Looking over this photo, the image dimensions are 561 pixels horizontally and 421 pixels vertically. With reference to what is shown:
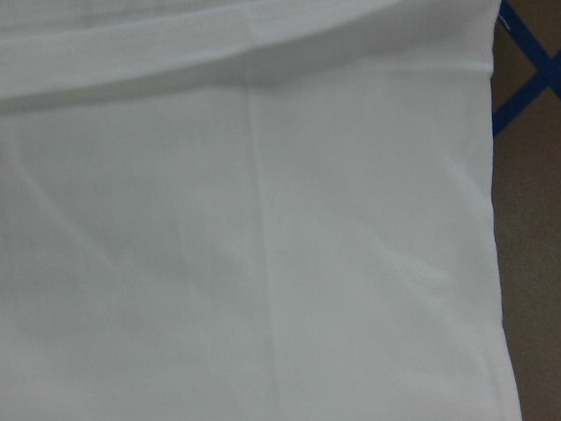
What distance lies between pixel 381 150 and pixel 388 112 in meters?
0.020

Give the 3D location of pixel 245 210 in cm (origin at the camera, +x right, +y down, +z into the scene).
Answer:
(-1.8, 0.0, 23.7)

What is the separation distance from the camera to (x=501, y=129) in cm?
24.4

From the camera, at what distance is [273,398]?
249 millimetres

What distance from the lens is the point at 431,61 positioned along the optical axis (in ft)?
0.780

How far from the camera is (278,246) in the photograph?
0.240 metres

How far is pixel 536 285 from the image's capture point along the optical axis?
254 millimetres

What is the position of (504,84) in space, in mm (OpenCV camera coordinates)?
(121, -68, 241)

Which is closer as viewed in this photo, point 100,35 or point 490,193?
point 100,35

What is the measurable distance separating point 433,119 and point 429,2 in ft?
0.199

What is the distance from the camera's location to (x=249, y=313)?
0.243m

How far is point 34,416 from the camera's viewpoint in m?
0.238

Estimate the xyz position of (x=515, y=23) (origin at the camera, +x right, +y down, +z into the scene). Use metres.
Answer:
(0.126, -0.100, 0.238)

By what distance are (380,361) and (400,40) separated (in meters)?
0.174

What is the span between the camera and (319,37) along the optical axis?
0.760 feet

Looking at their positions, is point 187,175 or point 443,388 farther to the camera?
point 443,388

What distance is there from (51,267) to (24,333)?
0.037 m

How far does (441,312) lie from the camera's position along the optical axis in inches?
9.94

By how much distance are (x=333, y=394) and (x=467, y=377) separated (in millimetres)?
77

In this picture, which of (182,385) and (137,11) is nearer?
(137,11)

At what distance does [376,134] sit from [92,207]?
0.500 feet
